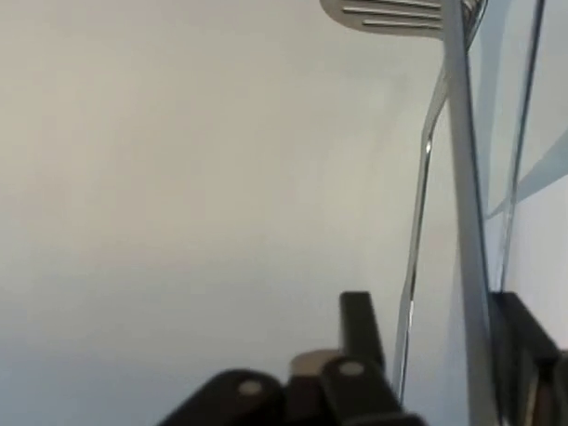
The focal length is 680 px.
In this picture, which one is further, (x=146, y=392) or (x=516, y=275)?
(x=146, y=392)

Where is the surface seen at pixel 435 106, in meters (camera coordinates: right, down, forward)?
(0.103, -0.072, 0.466)

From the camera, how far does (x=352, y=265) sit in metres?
0.458

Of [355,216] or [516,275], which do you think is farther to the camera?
[355,216]

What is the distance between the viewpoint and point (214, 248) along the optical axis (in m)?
0.466

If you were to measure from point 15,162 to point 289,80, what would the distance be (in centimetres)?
19.8

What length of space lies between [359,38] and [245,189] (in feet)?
0.423

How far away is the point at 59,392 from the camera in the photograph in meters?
0.461

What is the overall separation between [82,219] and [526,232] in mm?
291

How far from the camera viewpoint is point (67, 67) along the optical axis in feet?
1.598

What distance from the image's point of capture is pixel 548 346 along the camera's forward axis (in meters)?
0.137

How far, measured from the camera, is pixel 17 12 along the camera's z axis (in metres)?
0.494

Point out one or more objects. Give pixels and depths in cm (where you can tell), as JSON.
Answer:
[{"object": "long metal handle", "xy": [466, 200]}, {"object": "slotted turner", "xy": [388, 1], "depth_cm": 36.7}]

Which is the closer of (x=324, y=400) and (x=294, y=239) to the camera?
(x=324, y=400)

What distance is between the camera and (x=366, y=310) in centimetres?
15.4

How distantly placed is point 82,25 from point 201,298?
0.208 m

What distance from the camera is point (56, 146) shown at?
0.481m

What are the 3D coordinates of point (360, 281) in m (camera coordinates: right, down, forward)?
(0.051, 0.046, 0.457)
